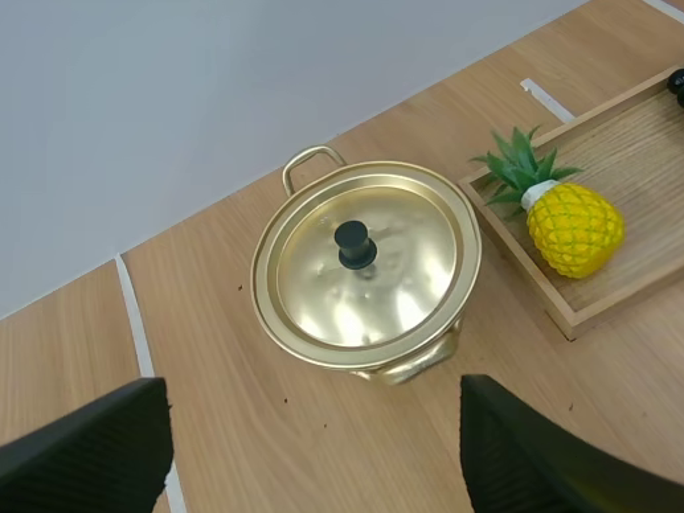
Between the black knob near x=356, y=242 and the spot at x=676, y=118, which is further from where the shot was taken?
spot at x=676, y=118
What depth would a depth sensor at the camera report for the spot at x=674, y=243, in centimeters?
37.1
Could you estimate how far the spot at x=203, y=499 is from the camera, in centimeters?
38.4
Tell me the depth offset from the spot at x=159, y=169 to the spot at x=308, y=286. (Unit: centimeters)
-12.3
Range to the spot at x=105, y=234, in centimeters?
52.0
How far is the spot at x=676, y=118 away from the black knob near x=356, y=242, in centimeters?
30.9
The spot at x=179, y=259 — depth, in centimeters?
51.8
